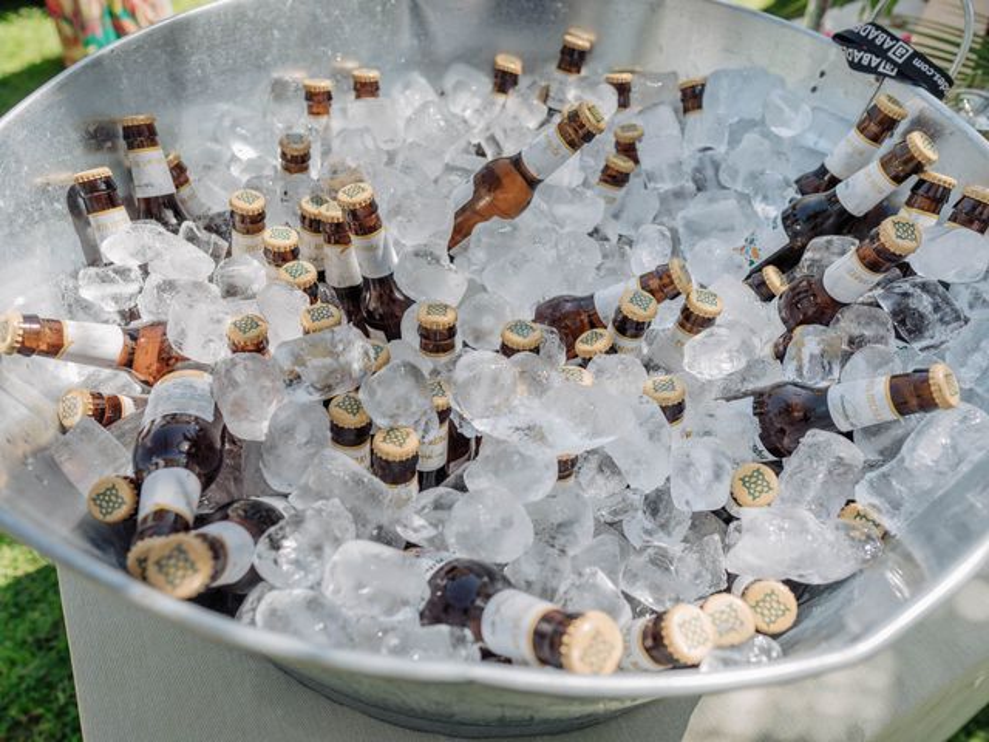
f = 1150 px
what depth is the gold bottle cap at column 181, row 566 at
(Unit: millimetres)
Roughly 572 mm from the viewpoint.
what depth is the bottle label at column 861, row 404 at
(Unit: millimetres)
Roughly 723 mm from the viewpoint.
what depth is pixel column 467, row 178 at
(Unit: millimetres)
Roughly 956 mm from the viewpoint.
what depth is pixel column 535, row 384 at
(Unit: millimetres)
Roughly 723 mm from the viewpoint.
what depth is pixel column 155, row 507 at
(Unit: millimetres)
Roughly 625 mm from the viewpoint.
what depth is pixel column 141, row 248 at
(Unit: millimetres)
Roughly 814 mm from the viewpoint.
